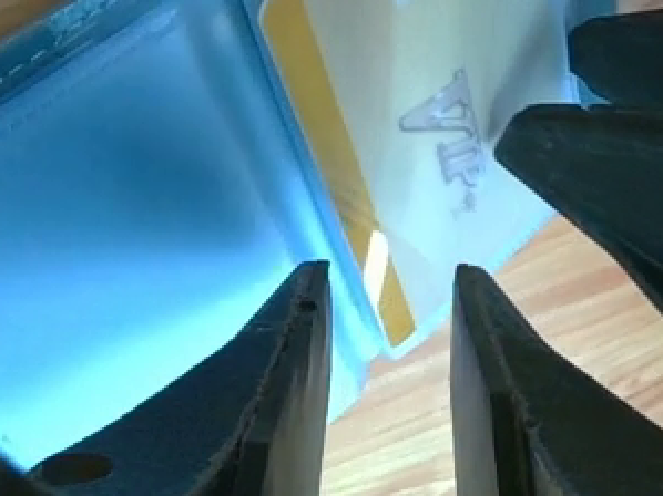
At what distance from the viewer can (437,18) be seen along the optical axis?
0.515 feet

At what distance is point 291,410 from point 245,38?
6.7 cm

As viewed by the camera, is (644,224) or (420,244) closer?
(644,224)

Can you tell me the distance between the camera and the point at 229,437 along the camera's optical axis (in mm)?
84

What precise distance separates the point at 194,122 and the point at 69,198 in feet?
0.068

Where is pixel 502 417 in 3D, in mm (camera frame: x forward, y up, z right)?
(89, -15, 16)

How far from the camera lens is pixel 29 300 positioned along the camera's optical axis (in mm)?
142

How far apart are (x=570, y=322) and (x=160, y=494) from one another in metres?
0.202

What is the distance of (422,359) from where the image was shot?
22.2 centimetres

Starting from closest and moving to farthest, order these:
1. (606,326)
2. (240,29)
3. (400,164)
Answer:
1. (240,29)
2. (400,164)
3. (606,326)

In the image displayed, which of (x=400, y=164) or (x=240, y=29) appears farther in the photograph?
(x=400, y=164)

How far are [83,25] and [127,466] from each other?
0.233 ft

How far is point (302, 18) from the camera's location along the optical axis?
140mm

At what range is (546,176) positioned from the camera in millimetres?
167

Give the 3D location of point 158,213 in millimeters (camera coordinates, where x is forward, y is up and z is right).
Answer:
(147, 5, -26)

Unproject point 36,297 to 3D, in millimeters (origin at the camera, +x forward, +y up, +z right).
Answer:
(142, -7, -42)

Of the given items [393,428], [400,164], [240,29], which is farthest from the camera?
[393,428]

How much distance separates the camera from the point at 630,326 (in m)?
0.279

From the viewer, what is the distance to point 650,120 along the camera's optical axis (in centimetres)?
14.6

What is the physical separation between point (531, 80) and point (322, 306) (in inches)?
3.06

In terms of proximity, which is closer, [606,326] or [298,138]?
[298,138]

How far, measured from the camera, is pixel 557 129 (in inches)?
6.17
